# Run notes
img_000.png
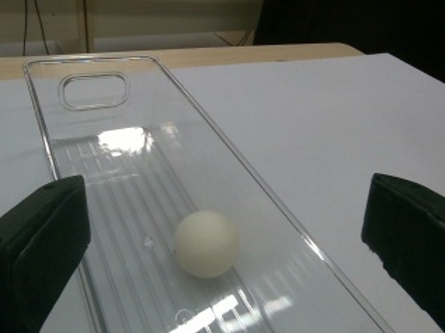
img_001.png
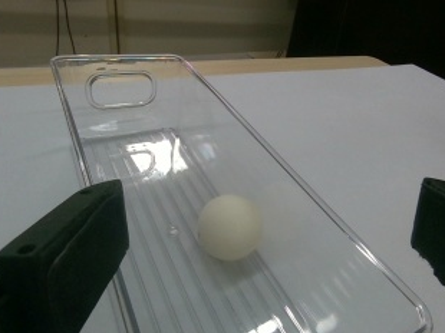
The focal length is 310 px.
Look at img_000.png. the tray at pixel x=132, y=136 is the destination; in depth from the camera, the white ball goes farther
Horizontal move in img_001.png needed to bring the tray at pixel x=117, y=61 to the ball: right.
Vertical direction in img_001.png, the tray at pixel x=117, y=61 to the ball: down.
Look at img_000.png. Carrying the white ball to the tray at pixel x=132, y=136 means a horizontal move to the left in the frame.
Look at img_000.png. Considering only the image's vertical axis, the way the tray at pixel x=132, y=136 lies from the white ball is up.
